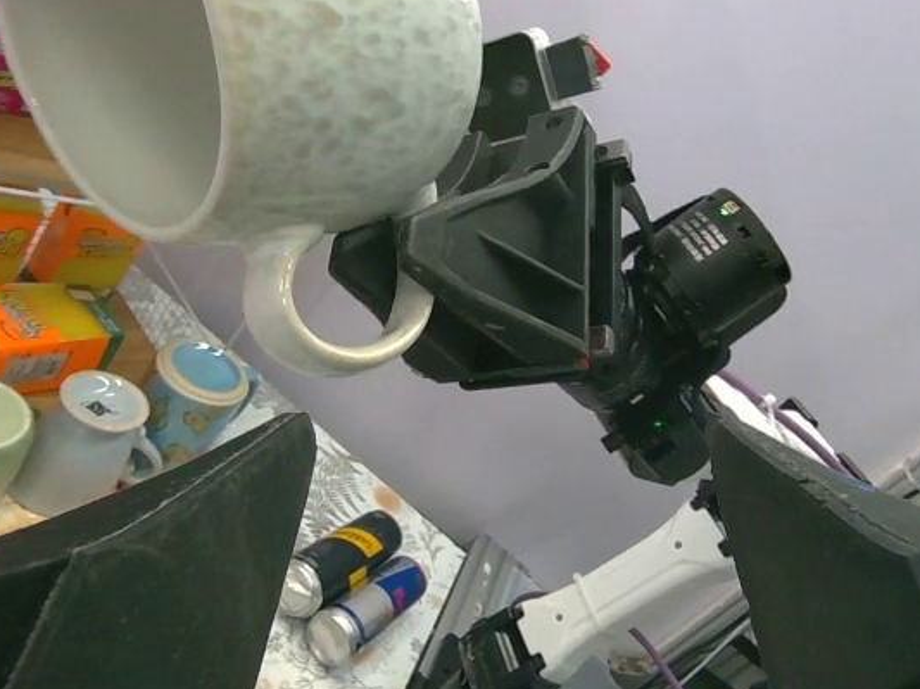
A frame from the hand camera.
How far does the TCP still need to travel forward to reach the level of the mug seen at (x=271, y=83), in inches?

1.1 in.

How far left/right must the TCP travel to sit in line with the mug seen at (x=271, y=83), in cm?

Left by 4.2 cm.

